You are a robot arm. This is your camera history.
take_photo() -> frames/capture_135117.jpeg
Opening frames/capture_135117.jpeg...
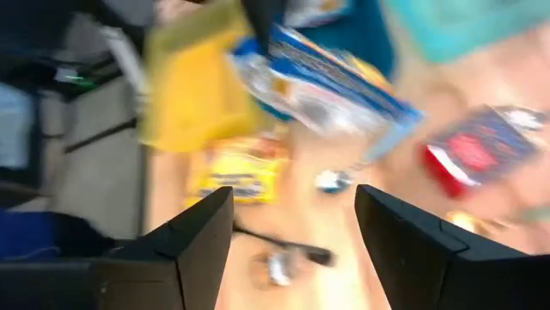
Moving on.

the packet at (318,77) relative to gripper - right: 0.018 meters, up: 0.037 meters, forward: 0.093 meters
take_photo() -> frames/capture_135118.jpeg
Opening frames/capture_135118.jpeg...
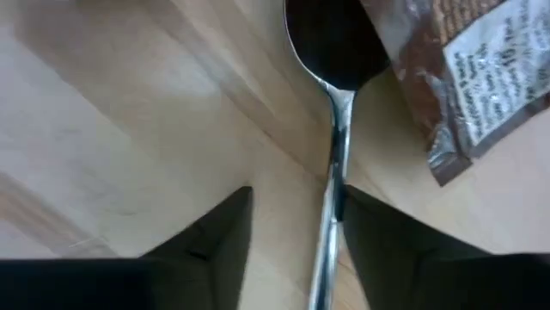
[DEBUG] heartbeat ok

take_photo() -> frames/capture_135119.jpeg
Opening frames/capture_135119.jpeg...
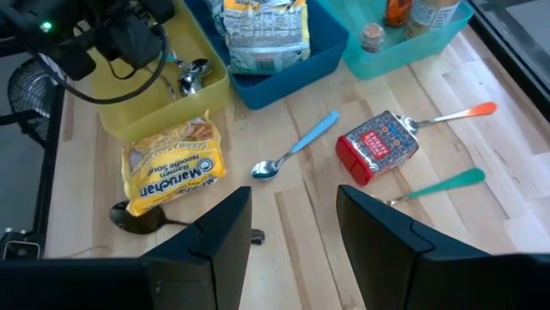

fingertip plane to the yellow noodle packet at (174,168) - 0.232 meters
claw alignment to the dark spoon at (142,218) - left: 0.180 meters, down: 0.148 meters
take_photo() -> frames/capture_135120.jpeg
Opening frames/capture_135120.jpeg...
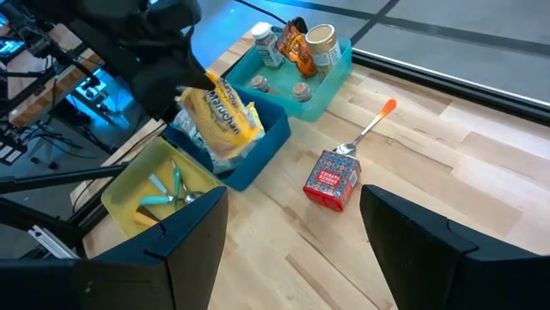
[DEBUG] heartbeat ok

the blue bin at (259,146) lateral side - left
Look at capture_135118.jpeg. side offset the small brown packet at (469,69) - right: 0.046 meters
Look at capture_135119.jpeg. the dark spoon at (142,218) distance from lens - 0.357 meters
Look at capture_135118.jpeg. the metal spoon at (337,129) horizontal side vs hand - right
